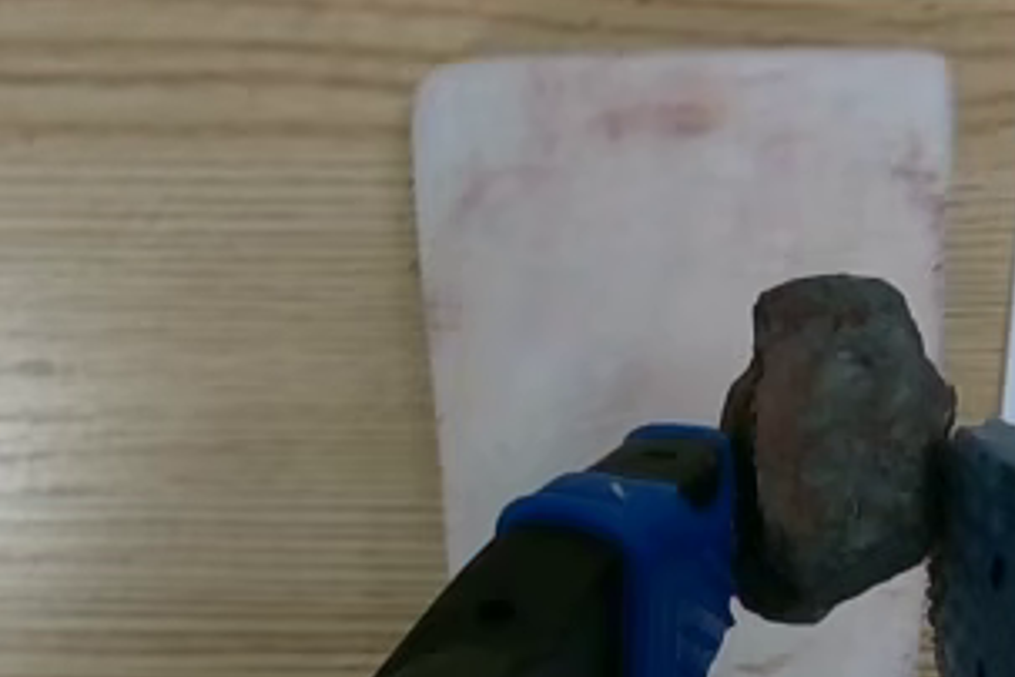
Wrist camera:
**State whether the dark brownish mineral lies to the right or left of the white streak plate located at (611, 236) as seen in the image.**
Right

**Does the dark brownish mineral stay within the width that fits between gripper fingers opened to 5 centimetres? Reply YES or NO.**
YES

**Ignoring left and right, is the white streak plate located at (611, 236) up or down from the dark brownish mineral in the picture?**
Up

